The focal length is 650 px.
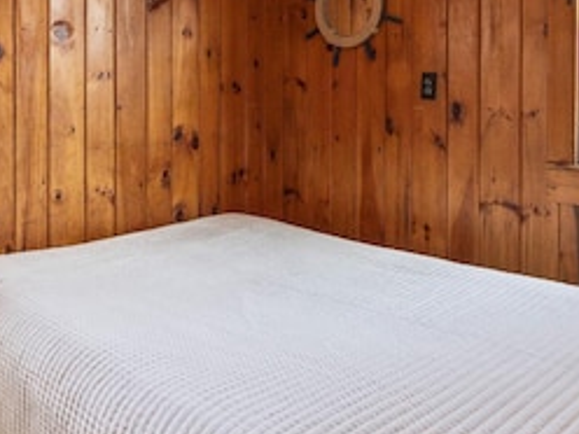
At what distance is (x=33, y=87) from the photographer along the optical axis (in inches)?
89.4

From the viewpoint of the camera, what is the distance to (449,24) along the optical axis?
99.6 inches

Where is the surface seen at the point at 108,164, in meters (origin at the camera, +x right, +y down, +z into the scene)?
(-0.74, -0.22, 2.56)

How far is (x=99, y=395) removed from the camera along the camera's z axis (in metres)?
1.41

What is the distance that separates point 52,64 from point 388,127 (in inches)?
55.6

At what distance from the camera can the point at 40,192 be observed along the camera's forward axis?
236 cm

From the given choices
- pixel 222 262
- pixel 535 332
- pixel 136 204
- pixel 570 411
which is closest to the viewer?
pixel 570 411

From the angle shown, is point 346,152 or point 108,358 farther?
point 346,152

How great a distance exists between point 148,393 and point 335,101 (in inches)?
75.4

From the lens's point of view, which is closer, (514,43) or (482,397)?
(482,397)

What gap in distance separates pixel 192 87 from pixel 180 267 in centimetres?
103

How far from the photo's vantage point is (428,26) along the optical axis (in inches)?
102

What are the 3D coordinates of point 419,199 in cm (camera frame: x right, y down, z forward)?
(52, -9, 274)

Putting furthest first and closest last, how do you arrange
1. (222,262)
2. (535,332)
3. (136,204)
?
(136,204)
(222,262)
(535,332)

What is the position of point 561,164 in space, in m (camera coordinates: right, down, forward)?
(0.93, -0.20, 2.34)

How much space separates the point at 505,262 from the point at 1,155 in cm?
188

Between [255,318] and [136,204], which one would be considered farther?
[136,204]

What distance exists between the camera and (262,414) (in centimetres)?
124

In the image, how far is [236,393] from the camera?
131 centimetres

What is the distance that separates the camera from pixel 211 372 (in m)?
1.39

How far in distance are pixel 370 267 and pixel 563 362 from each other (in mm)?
771

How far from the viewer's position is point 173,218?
284cm

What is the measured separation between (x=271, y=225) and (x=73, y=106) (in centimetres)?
95
